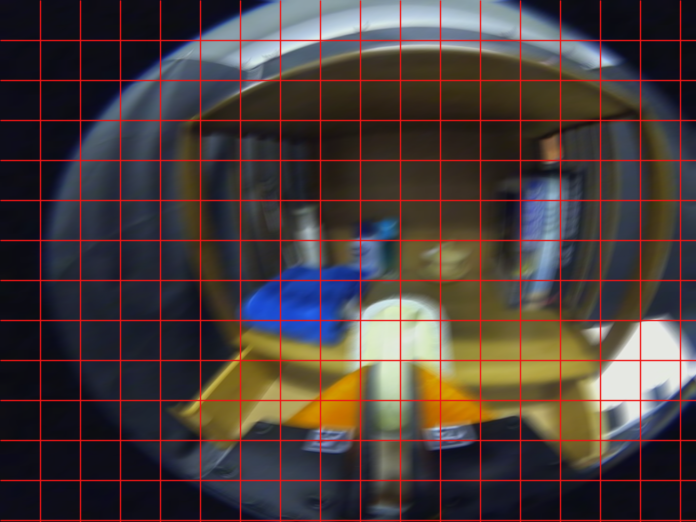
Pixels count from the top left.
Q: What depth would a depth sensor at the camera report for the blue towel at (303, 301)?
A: 34.2 centimeters
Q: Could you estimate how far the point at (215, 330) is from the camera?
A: 86.5 centimeters
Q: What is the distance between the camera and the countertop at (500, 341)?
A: 25.9 centimeters
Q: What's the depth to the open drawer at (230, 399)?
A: 28.3 centimeters
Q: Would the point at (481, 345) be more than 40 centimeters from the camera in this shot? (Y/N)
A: N
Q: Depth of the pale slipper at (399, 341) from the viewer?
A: 13.7 centimeters
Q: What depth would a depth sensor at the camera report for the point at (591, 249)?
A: 19.8 centimeters
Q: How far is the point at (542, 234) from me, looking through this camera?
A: 26.1 centimeters
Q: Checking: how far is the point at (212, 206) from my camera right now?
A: 84.3 centimeters
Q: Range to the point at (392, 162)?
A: 47.6 centimeters
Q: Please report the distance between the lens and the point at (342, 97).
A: 24.8 centimeters
